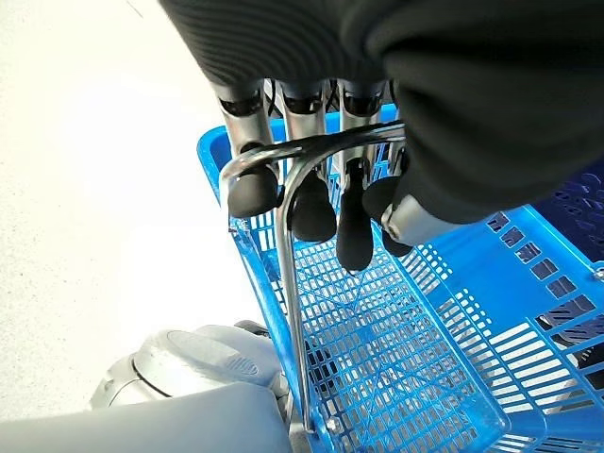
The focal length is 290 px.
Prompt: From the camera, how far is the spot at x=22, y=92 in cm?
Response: The depth is 93.7 centimetres.

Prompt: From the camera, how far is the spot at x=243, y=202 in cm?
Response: The depth is 11.4 centimetres.

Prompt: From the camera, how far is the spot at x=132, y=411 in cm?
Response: The depth is 13.1 centimetres.

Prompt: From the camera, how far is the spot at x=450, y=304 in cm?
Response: The depth is 41.8 centimetres.

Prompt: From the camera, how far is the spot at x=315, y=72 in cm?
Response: The depth is 7.5 centimetres.

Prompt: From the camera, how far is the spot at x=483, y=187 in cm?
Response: The depth is 6.6 centimetres.

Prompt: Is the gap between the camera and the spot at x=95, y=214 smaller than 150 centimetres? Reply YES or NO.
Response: YES

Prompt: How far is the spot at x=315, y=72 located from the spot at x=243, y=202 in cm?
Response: Around 5.4 centimetres.

